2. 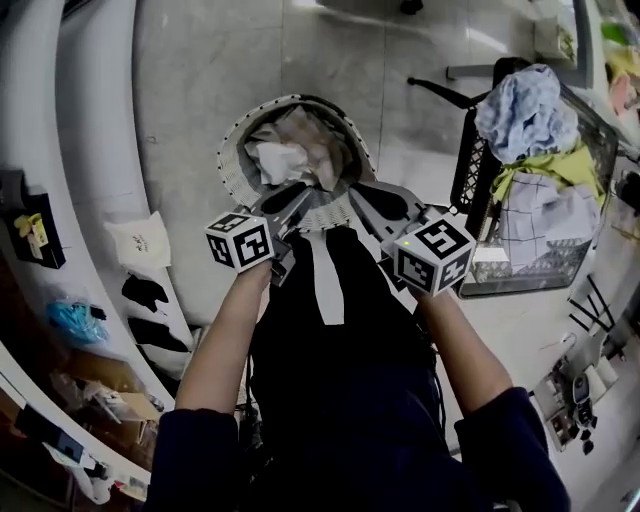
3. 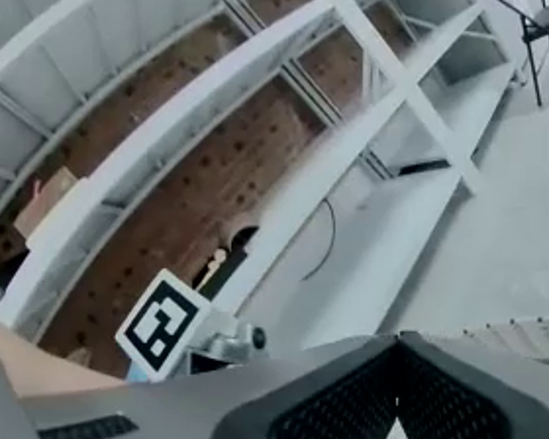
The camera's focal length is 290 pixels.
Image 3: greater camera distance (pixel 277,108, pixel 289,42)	pixel 277,108
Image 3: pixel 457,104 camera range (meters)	1.37
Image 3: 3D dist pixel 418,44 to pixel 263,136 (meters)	1.04
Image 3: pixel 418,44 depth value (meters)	1.40
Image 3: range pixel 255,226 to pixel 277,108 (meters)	0.80
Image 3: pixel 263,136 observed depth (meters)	1.46
